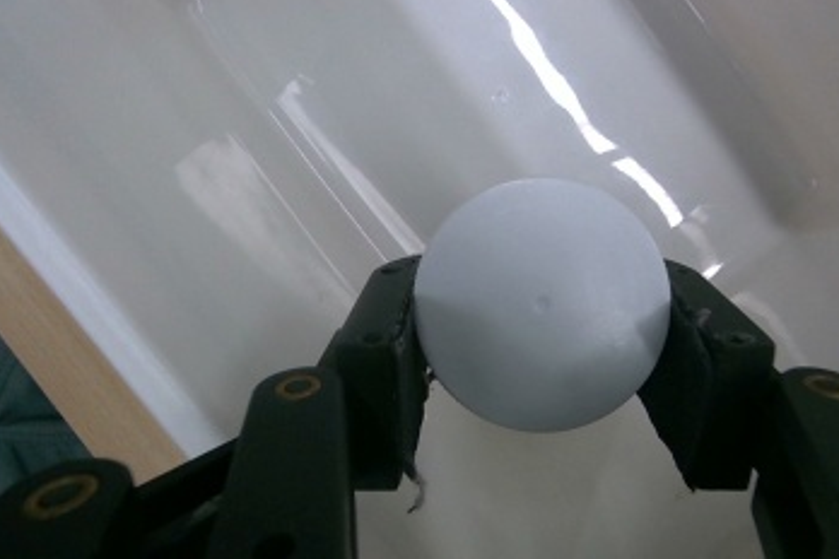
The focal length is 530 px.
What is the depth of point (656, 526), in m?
0.213
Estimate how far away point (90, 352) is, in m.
0.219
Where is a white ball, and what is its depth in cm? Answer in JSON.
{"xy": [543, 287], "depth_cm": 8.5}
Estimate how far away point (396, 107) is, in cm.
20.3
